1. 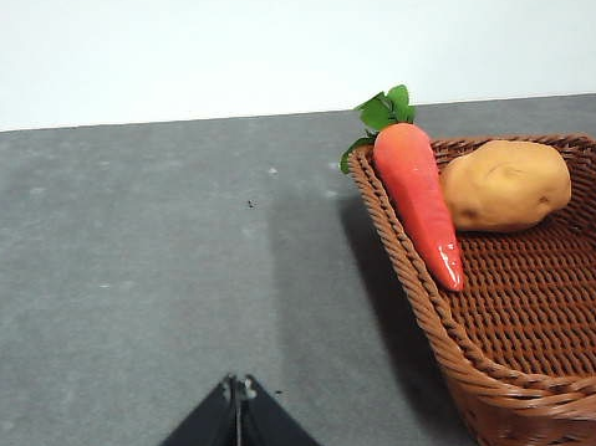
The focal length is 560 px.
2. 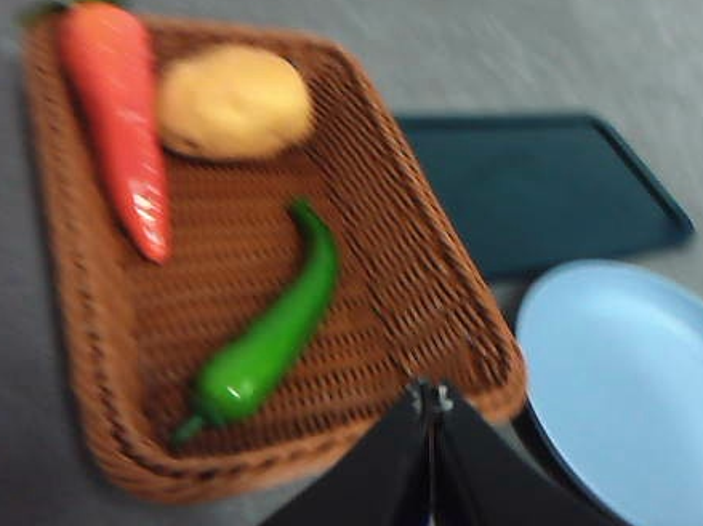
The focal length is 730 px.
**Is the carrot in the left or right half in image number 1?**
right

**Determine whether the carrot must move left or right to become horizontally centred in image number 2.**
right

